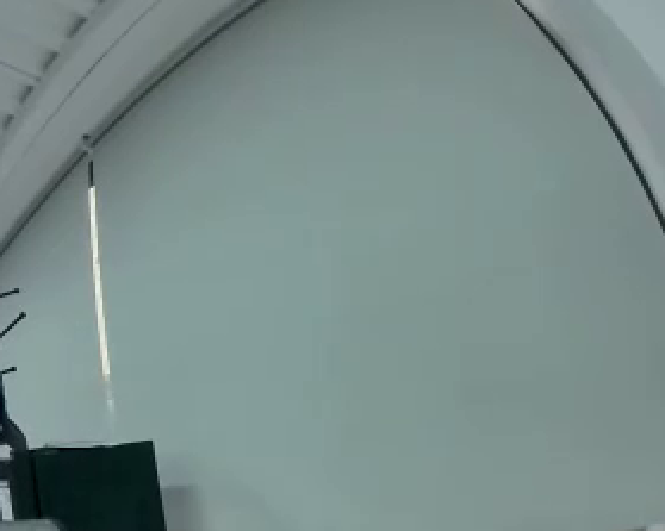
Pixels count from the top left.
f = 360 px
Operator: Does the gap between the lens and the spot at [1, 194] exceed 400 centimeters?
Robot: no
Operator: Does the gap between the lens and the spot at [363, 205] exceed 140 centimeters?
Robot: no
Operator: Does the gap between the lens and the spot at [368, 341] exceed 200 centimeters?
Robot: no
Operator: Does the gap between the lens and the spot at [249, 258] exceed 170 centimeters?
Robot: no
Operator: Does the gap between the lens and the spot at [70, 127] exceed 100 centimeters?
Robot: yes
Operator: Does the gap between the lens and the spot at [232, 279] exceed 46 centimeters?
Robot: yes
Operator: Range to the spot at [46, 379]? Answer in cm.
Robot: roughly 135.6 centimeters
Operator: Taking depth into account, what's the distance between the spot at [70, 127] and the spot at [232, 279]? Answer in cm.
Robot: roughly 138.1 centimeters
